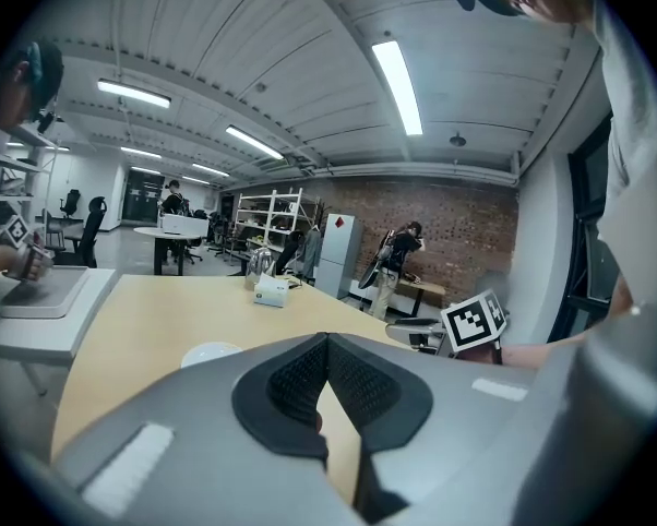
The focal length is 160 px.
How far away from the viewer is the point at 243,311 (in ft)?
1.842

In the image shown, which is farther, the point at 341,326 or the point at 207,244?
the point at 207,244

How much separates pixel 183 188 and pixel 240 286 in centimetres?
581.4

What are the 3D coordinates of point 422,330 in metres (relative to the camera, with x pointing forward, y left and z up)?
(0.250, -0.160, -0.115)

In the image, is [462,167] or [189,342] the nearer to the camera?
[189,342]

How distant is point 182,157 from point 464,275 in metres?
7.399

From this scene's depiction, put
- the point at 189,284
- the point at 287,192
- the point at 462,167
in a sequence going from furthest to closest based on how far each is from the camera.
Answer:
1. the point at 287,192
2. the point at 462,167
3. the point at 189,284

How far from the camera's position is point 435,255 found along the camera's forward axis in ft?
8.100

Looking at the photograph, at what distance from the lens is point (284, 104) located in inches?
68.08

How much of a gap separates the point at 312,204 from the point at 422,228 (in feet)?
8.266

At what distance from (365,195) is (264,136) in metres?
2.407

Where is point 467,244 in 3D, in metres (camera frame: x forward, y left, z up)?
(2.185, -2.229, 0.263)

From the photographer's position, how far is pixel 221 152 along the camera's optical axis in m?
3.081

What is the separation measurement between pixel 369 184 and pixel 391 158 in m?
0.691

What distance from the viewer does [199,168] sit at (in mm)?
3856

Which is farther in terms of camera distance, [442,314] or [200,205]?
[200,205]

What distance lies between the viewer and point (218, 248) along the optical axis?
4448 mm

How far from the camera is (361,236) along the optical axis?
3127 mm

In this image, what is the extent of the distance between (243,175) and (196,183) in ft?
5.398

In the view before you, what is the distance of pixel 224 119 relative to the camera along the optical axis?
2.049 meters

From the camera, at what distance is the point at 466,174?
1.855 metres

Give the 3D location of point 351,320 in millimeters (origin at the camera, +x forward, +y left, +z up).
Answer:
(696, -102, -250)

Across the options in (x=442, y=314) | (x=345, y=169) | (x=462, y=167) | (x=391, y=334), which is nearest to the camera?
(x=442, y=314)
